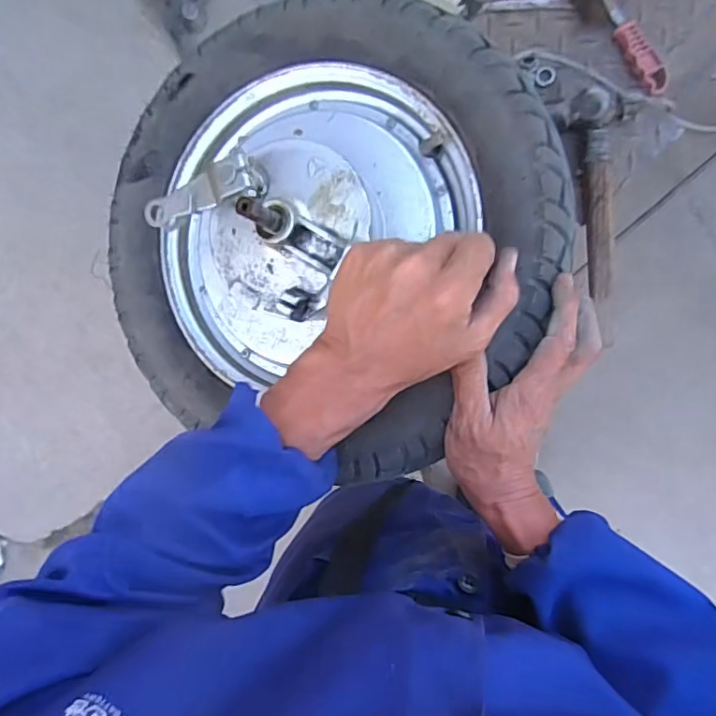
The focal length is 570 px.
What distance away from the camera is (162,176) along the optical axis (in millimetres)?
499

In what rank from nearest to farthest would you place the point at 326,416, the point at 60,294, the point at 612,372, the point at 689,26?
the point at 326,416, the point at 689,26, the point at 612,372, the point at 60,294

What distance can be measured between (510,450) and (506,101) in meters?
0.245

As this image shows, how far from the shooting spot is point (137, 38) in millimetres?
1406

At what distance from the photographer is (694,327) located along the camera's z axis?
1.417m

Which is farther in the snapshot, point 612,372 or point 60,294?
point 60,294

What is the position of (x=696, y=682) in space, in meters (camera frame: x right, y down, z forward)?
(0.207, 0.199, 0.326)

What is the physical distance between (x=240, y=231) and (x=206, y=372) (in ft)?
0.418

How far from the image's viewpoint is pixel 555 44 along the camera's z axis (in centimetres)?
74.7

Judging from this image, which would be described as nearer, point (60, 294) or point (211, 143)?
point (211, 143)

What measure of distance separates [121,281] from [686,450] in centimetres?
145.0

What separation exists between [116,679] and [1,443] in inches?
62.81

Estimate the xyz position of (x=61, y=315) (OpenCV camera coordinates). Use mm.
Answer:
(-778, -107, 1536)

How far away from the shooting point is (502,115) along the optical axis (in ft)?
1.321

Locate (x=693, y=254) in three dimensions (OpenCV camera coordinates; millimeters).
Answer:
(836, -257, 1382)

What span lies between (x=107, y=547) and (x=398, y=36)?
0.407m

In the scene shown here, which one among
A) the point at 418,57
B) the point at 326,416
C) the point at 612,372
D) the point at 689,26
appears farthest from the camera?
the point at 612,372

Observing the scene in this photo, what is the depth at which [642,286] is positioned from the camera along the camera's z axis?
54.16 inches

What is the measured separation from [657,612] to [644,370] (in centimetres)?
117.7

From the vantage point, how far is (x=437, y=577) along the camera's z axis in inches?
17.15

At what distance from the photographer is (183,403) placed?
0.490 meters

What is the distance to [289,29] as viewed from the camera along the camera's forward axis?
460 mm

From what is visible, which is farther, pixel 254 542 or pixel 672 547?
pixel 672 547
